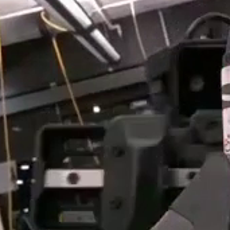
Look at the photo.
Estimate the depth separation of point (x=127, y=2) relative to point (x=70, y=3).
about 1.41 m

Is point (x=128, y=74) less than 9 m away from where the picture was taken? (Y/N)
Y

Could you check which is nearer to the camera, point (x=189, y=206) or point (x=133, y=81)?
point (x=189, y=206)

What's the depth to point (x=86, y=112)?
about 3.93 m

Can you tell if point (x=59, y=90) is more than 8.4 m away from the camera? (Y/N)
N

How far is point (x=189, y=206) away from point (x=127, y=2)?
about 4.02 m

